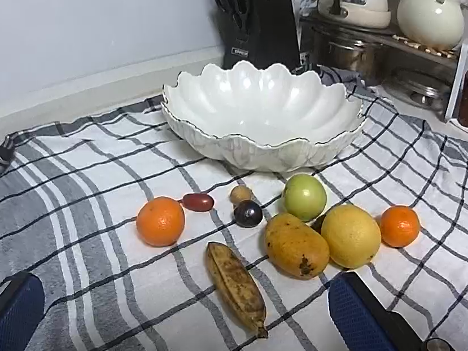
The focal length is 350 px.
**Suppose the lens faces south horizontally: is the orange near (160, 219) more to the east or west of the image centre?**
east

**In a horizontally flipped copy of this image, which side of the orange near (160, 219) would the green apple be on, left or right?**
left

